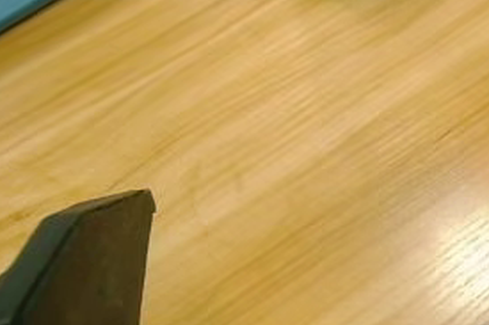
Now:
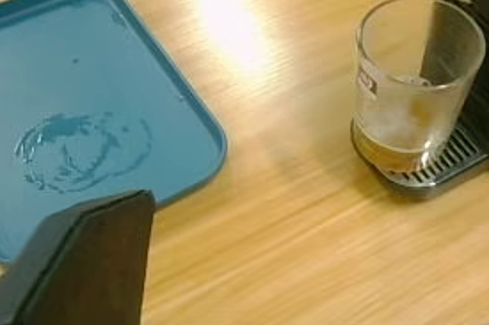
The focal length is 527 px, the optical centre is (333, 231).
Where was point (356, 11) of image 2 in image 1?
out of view
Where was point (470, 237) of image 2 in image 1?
[414, 25]
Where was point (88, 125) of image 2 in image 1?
out of view
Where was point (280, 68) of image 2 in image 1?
out of view
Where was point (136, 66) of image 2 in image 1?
out of view
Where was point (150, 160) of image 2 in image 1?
out of view
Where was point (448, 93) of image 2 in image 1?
out of view
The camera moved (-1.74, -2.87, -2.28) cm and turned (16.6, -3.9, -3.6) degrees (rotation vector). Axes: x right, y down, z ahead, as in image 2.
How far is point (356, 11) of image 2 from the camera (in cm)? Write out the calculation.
In image 1: out of view, so can't triangulate
Estimated depth ~ 46.3 cm
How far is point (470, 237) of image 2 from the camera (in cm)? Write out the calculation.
In image 1: (414, 25)
Lens distortion: small
Without the rotation = (414, 25) rotated by (-16.6, 3.9, 3.6) degrees = (452, 192)
Disparity in y = 192 - 237 = -45 px
Pixels from centre = 192 - 231 = -39 px
Depth = (focal length * move down - pixels from centre * move ahead) / disparity = (527 * (-2.87) - (-39) * (-2.28)) / (-45) = (-1512.49 - 88.92) / (-45) = -1601.41 / (-45) = 35.6 cm
